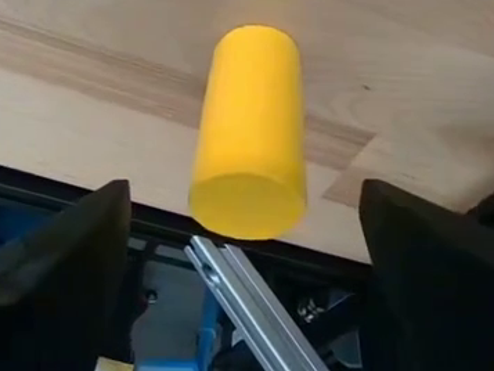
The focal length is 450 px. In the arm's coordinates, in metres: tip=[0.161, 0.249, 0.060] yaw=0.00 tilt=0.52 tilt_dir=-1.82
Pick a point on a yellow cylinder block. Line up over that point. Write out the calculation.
Yellow cylinder block: at (249, 133)
Where the gripper would land: (254, 200)
Gap right in the picture ≈ -0.003 m
Gap up in the picture ≈ 0.013 m
Picture right, in the arm's axes = (cos(yaw), sin(yaw)) = (cos(0.00), sin(0.00)) = (1.000, 0.000)
Picture up, in the arm's axes = (-sin(yaw), cos(yaw)) = (0.000, 1.000)
Move = gap right * picture right + gap up * picture up = -0.003 * (1.000, 0.000) + 0.013 * (0.000, 1.000) = (-0.003, 0.013) m
Target = tip + move = (0.161, 0.249) + (-0.003, 0.013) = (0.158, 0.262) m
Distance to move = sqrt((-0.003)^2 + 0.013^2) = 0.013 m
Lined up before moving (within 0.02 m)? 0.013 < 0.02, so yes
